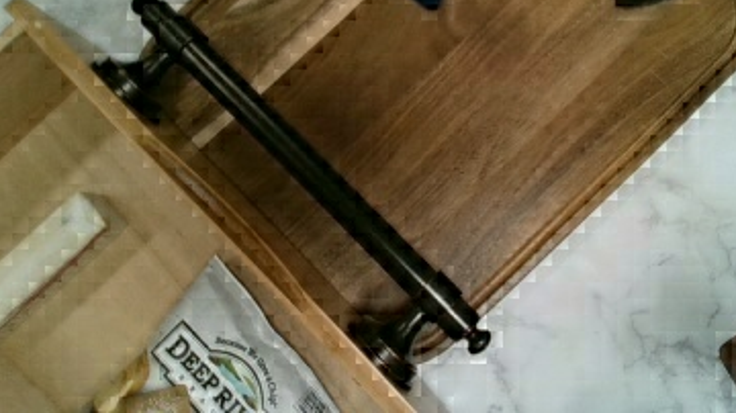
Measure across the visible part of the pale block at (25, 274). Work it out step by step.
Physical size: about 3.0 cm
Endpoints: (7, 254), (40, 290)
Apparent size = sqrt((40 - 7)^2 + (290 - 254)^2) = 49 px
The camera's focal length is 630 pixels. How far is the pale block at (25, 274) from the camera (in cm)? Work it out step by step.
Depth = focal length * physical size / apparent size = 630 * 3.0 / 49 = 38.6 cm
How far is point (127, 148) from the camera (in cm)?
44.1
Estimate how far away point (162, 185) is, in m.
0.437
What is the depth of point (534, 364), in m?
0.436
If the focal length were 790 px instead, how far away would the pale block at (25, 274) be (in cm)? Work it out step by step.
Depth = focal length * physical size / apparent size = 790 * 3.0 / 49 = 48.4 cm
